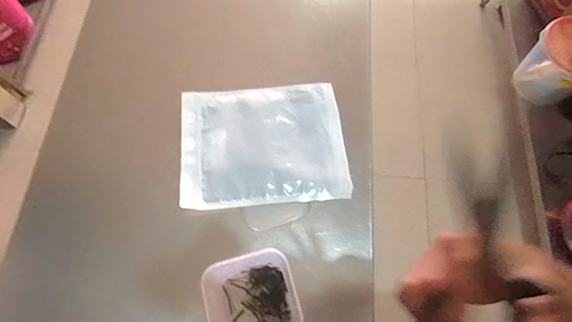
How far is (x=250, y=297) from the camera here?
0.580 m

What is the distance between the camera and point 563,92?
143.3 cm

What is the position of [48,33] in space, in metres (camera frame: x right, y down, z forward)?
(-1.045, -0.560, 1.656)

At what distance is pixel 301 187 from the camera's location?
0.640m

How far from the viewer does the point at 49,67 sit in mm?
1663

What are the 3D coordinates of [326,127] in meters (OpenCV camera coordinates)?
(0.073, -0.060, 0.682)

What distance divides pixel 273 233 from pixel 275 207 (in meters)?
0.043

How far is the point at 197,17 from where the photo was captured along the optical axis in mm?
993

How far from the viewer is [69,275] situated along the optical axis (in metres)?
0.659

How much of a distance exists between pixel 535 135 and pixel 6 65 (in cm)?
212.7

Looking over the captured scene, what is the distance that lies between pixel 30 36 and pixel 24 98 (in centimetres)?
27.8

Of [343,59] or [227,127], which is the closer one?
[227,127]

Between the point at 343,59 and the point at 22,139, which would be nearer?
the point at 343,59

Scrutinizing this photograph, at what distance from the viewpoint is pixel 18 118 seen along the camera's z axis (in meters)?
1.524

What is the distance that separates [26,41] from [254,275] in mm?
1601

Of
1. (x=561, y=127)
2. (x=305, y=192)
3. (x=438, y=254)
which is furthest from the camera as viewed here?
(x=561, y=127)

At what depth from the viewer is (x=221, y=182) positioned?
0.633 m

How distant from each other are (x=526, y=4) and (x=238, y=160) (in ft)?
5.271

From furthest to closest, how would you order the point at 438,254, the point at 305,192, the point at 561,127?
the point at 561,127 > the point at 305,192 > the point at 438,254

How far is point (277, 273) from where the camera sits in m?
0.572

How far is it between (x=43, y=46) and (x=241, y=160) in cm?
148.7

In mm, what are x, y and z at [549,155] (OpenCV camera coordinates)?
(1047, -20, 1495)

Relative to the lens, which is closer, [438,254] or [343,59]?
[438,254]
